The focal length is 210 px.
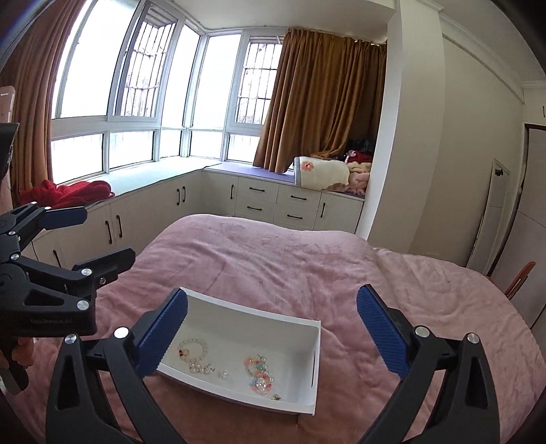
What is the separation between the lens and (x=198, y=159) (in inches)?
86.88

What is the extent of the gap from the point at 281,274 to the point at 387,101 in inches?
60.26

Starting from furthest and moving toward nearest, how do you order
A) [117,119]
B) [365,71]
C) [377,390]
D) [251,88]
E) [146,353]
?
[251,88] > [365,71] > [117,119] > [377,390] > [146,353]

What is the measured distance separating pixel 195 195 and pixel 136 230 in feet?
2.508

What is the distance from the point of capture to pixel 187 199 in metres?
1.634

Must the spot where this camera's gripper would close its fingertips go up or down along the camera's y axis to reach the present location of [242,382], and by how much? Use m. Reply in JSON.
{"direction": "down", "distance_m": 0.261}

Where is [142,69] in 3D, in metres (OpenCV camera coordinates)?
(-1.249, -1.512, 1.276)

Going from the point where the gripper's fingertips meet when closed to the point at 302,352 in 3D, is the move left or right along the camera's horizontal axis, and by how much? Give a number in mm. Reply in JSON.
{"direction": "right", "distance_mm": 62}

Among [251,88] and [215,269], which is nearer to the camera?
[215,269]

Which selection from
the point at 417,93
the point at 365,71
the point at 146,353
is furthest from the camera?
the point at 365,71

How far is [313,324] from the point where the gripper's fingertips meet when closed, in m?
0.280

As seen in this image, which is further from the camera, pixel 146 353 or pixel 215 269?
pixel 215 269

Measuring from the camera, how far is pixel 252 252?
0.713m

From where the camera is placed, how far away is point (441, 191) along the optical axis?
1.242 meters

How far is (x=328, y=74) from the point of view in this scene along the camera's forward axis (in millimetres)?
1665

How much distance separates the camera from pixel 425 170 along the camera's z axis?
1134mm

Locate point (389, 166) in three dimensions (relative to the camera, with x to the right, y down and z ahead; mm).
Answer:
(768, -398, 1194)

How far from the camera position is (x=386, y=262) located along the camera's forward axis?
2.529ft

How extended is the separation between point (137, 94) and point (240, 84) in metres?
1.149

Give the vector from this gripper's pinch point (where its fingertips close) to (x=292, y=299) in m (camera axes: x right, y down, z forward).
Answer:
(0.053, 0.158, 0.416)

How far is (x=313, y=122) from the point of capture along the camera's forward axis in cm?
191.8

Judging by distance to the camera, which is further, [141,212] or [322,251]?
[141,212]

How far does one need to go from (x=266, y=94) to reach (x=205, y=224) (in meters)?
2.164

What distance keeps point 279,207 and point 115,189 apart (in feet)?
4.197

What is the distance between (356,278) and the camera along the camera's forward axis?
1.901 ft

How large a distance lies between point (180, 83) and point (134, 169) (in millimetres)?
1239

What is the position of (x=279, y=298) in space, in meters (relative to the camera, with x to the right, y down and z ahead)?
(0.018, 0.191, 0.542)
